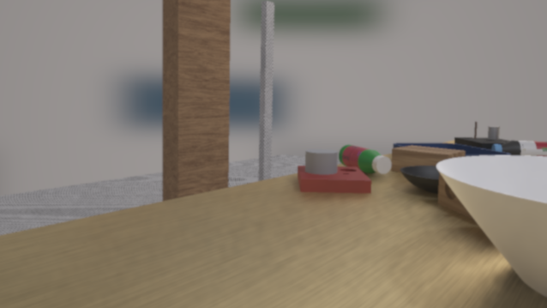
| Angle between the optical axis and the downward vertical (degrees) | 82° |
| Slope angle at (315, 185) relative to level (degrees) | 90° |
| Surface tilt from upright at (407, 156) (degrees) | 0° |
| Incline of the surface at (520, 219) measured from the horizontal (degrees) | 53° |
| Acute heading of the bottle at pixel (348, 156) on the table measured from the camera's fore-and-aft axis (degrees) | 20° |
